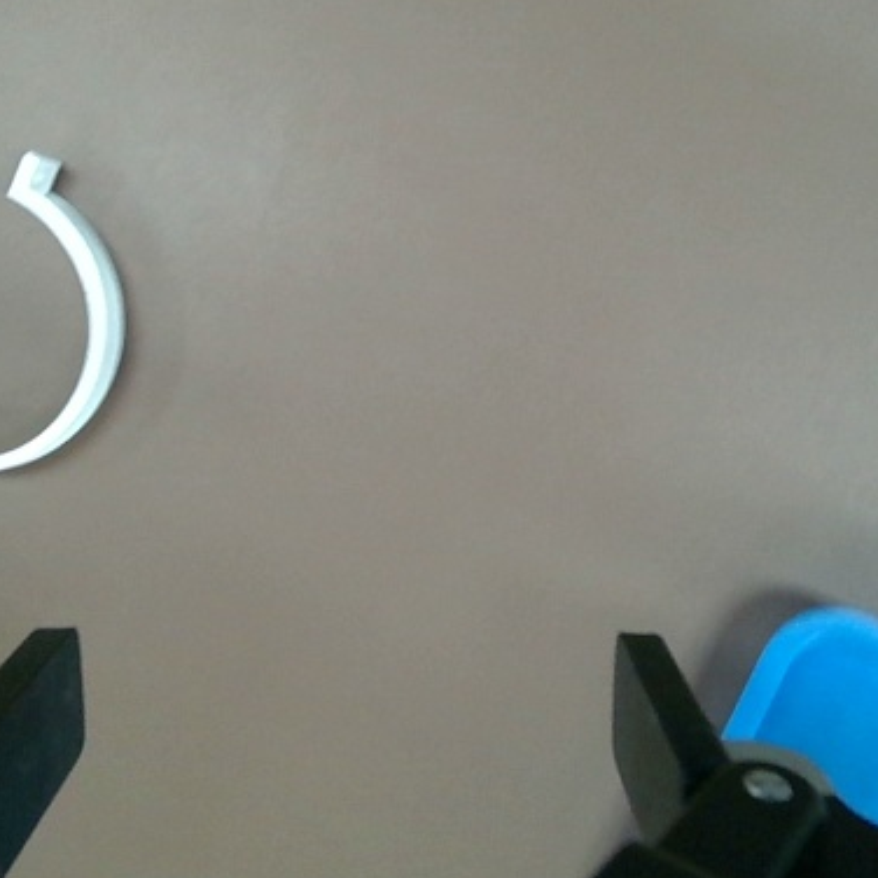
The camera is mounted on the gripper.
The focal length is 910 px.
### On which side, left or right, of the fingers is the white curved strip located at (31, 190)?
Left

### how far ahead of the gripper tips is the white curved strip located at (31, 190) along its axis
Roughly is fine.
33 centimeters

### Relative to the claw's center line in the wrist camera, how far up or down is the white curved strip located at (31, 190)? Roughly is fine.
11 centimeters up

